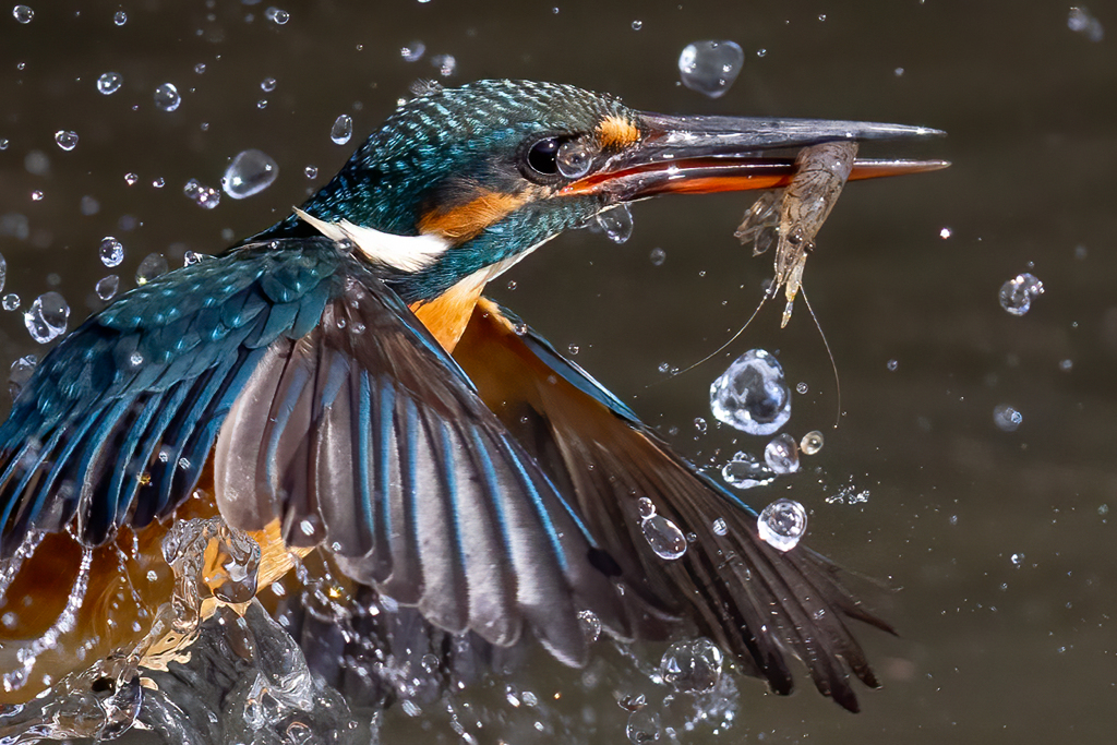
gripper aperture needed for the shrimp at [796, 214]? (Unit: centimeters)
The shrimp at [796, 214]: about 0.9 centimeters.
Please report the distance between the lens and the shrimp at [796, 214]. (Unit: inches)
The camera is 8.1 inches from the shrimp at [796, 214].
